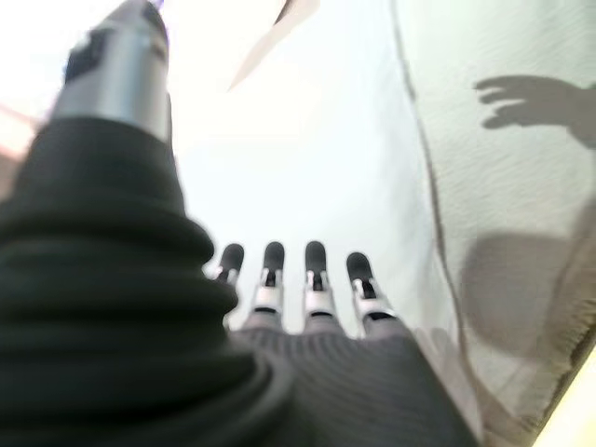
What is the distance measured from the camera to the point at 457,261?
34.8cm

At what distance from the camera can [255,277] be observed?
0.468 m

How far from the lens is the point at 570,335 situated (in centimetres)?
33.8

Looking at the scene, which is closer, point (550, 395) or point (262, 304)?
point (262, 304)

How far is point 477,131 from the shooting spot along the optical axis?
352mm

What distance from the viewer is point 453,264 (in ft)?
1.144

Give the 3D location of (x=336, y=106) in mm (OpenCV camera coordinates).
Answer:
(111, -206, 454)

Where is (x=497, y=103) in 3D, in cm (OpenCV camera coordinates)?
(29.1, -16.3, 34.3)

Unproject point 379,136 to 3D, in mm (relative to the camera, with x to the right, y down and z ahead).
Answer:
(154, -133, 385)

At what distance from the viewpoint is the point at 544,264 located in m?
0.322

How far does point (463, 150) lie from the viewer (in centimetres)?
35.7

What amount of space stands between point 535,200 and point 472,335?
181mm

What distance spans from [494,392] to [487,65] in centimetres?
41.7

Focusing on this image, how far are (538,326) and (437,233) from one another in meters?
0.164

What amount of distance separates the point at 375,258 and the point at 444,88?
0.257 m

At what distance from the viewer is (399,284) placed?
1.107 feet

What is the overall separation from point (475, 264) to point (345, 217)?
0.170 m

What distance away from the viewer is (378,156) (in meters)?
0.379

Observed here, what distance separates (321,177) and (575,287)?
34.5cm

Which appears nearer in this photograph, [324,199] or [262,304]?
[262,304]

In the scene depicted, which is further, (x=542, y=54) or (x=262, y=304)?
(x=542, y=54)
